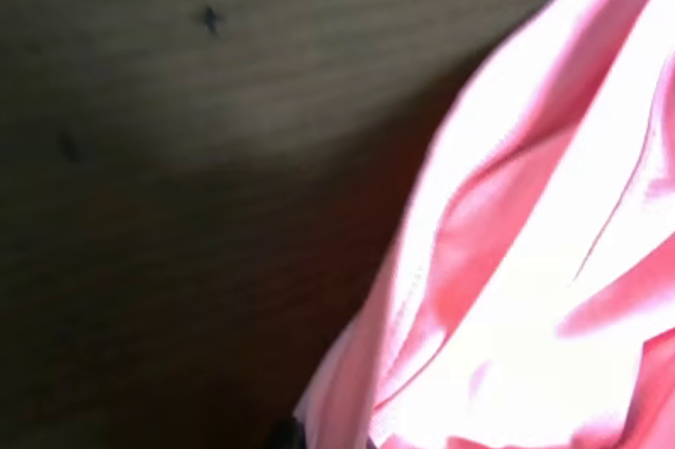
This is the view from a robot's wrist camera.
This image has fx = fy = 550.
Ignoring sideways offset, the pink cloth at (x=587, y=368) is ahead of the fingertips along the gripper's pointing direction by 1.6 inches.
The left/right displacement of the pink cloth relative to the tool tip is 2.7 inches to the right.
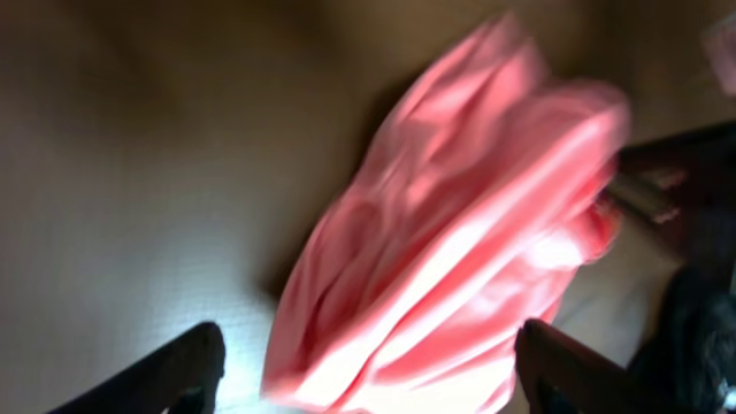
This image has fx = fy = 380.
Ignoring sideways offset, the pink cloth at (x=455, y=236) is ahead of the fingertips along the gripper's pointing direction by 3.3 inches.
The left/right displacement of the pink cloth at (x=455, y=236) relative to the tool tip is 1.6 inches to the right.
